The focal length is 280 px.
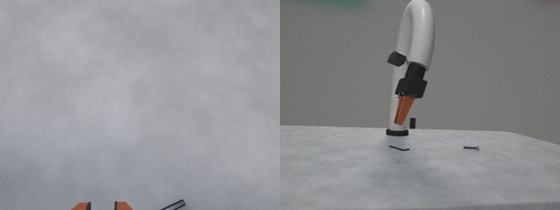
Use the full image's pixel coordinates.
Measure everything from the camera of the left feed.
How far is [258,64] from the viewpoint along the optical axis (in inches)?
10.46

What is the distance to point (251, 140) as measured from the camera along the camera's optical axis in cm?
24.4

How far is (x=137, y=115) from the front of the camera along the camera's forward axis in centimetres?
25.0

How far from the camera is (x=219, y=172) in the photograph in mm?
235

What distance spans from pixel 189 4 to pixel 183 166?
0.533 feet

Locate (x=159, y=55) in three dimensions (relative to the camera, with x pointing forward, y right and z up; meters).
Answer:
(0.269, 0.019, 0.047)

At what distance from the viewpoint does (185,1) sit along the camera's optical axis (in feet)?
0.95

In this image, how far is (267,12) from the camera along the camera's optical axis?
28.4 cm

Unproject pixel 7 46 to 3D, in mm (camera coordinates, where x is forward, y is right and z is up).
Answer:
(273, -133, 59)

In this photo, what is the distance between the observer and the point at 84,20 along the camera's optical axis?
0.924 feet

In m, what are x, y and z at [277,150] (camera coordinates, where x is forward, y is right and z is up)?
(0.241, 0.116, -0.039)

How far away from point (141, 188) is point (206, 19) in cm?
17.5

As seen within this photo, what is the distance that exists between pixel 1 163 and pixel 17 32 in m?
0.13

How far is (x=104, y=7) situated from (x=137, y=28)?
0.04m

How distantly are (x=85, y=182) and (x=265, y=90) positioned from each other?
18.0 centimetres

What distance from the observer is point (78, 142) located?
0.24 m

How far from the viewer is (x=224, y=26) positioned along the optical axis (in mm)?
279
